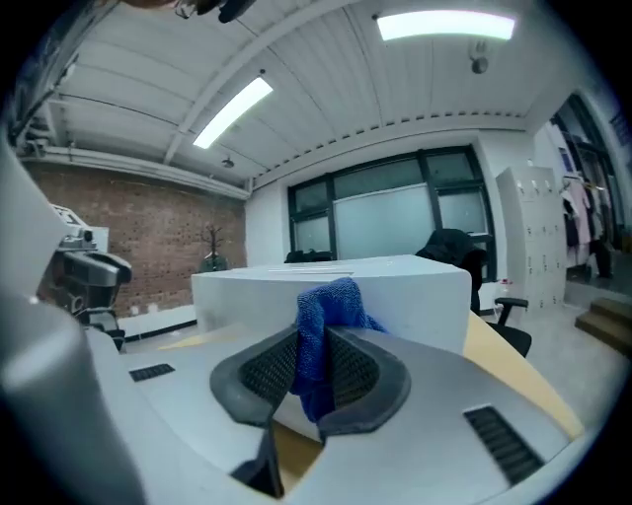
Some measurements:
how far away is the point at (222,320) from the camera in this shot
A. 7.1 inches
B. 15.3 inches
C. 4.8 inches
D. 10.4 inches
A
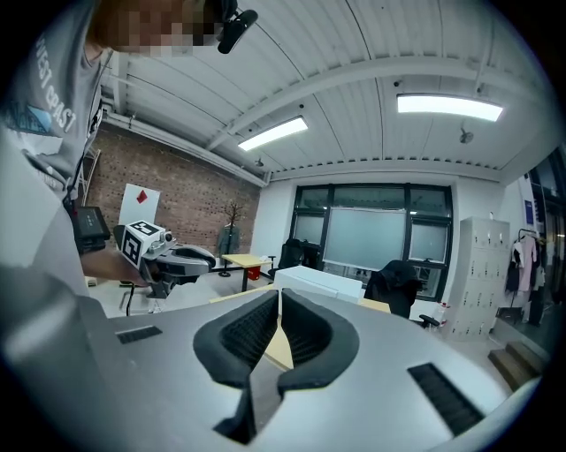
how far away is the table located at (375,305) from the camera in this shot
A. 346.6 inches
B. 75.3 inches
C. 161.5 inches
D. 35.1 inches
D
